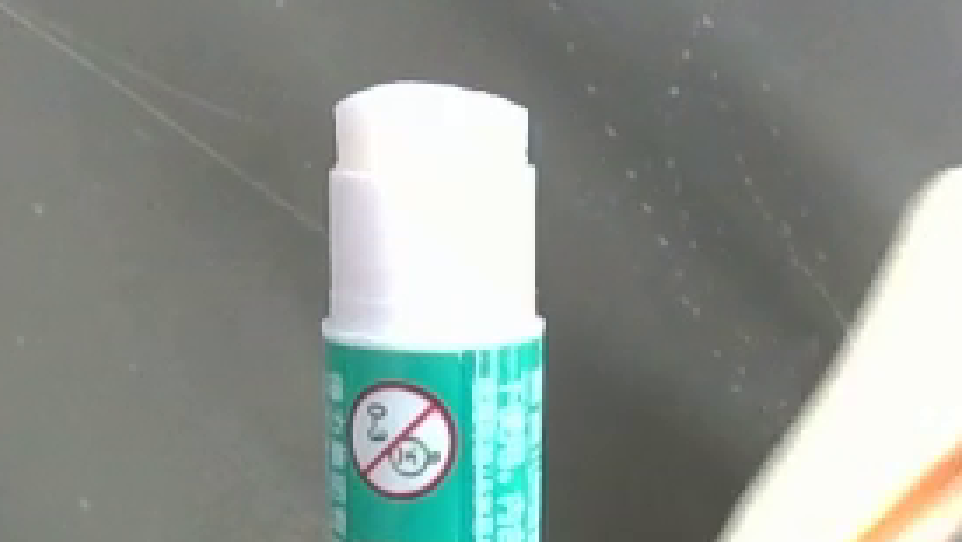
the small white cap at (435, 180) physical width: 17 mm
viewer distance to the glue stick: 114 mm
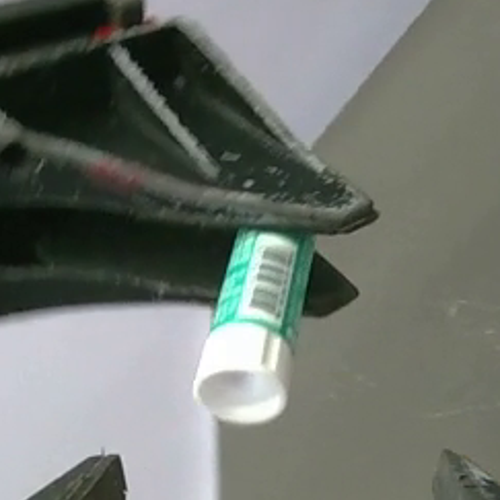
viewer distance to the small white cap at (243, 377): 162 mm
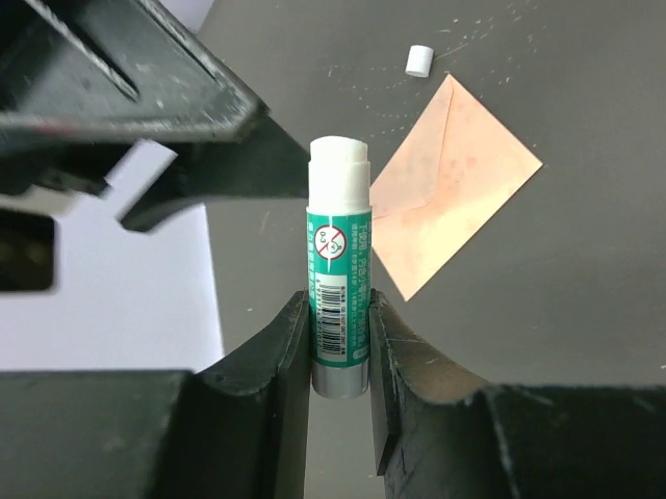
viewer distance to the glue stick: 114 mm
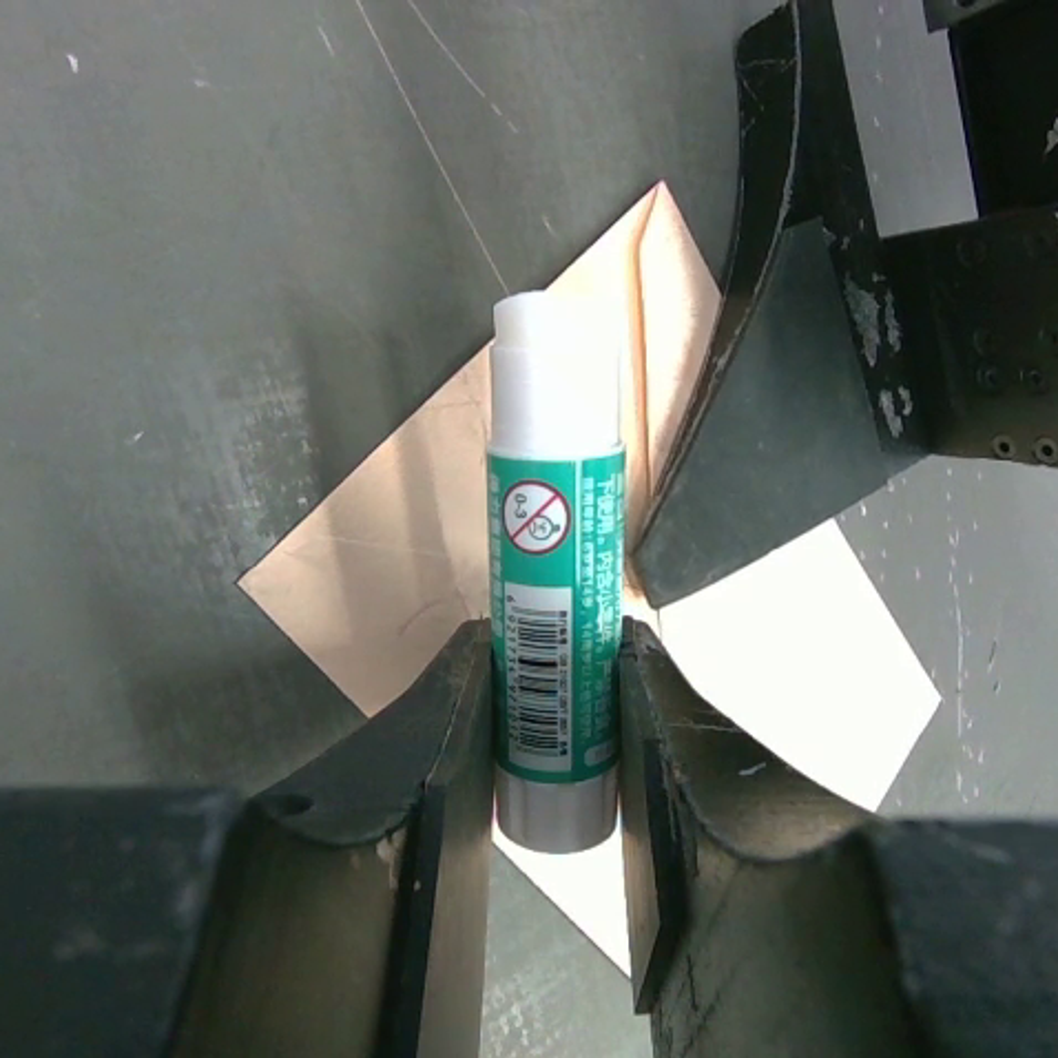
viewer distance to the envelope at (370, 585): 141 mm
